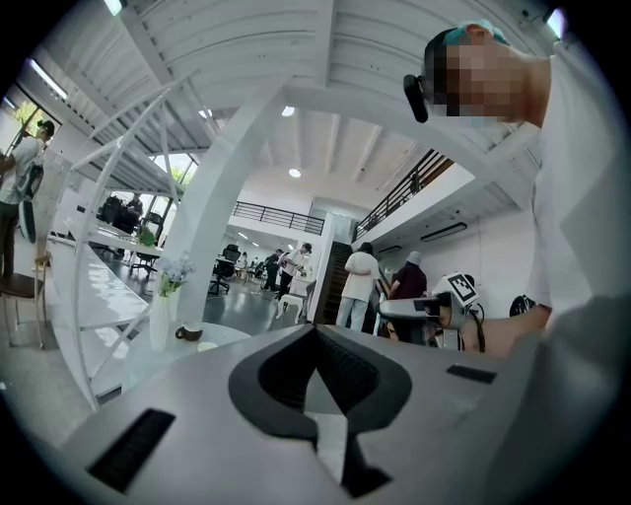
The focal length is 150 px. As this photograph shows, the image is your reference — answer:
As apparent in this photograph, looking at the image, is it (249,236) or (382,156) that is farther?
(249,236)

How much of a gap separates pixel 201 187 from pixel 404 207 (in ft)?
10.397

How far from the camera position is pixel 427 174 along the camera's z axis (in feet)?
7.701

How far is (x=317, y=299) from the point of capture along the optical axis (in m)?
2.454

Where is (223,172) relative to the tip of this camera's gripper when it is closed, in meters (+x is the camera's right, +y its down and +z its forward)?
(-0.519, -0.498, 0.583)

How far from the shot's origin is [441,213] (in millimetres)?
2208

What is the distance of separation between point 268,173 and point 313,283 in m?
5.708

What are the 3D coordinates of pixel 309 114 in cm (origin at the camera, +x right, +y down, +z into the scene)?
(-18.9, -417.8, 358.3)

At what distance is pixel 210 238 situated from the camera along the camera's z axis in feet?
2.473

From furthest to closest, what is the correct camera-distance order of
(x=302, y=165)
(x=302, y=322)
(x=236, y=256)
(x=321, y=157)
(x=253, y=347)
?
(x=302, y=165) > (x=321, y=157) > (x=236, y=256) > (x=302, y=322) > (x=253, y=347)

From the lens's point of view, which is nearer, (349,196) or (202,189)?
(202,189)

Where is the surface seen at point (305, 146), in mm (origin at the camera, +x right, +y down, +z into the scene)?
(-379, -3956, 4888)

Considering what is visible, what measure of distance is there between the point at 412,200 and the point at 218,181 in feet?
9.690

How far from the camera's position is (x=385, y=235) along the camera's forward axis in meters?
3.545

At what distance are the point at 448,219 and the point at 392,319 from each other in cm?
333.5

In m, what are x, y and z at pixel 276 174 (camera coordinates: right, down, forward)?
(-1.732, -3.495, 6.115)

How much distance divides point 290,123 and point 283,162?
2.053 m

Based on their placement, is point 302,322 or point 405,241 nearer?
point 302,322

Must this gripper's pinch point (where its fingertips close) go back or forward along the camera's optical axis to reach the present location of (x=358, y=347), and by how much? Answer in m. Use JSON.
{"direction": "back", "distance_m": 0.035}

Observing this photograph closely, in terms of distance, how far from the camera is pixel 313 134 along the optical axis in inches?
169.92

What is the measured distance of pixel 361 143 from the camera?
4.271m

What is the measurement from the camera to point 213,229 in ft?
2.498

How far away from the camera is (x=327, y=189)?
6.045 meters

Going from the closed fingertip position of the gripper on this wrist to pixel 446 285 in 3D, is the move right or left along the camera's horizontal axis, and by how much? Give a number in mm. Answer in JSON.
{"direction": "right", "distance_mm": 221}

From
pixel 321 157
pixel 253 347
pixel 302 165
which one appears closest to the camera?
pixel 253 347

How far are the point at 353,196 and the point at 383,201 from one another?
7.179 ft

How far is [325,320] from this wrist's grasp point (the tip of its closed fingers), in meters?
2.695
